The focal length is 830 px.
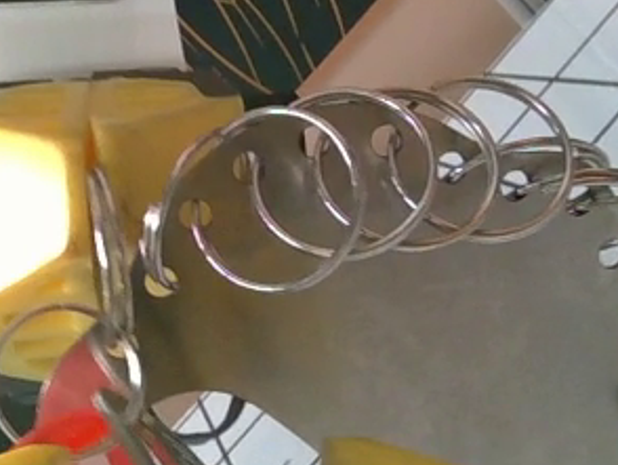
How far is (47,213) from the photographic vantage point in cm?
10.6

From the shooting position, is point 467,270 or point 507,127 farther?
point 507,127

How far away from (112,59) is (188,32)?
0.599 metres

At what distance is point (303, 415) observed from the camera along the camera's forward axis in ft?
0.453

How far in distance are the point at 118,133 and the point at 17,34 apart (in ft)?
0.267

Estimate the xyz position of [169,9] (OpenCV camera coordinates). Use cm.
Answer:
(-3.2, -5.0, 18.3)

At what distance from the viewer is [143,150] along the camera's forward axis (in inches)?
4.34

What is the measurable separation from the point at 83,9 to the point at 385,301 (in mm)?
93

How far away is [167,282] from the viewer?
0.381ft

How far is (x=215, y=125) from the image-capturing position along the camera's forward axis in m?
0.125

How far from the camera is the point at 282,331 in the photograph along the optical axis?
0.447ft

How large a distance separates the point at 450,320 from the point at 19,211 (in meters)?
0.076

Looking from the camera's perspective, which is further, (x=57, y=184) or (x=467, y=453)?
(x=467, y=453)

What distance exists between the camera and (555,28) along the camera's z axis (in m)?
0.752

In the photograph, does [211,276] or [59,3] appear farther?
[59,3]

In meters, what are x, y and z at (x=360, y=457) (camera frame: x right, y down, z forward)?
(0.005, 0.022, 0.086)

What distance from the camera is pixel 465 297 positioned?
149 millimetres

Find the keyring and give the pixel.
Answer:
(419,228)
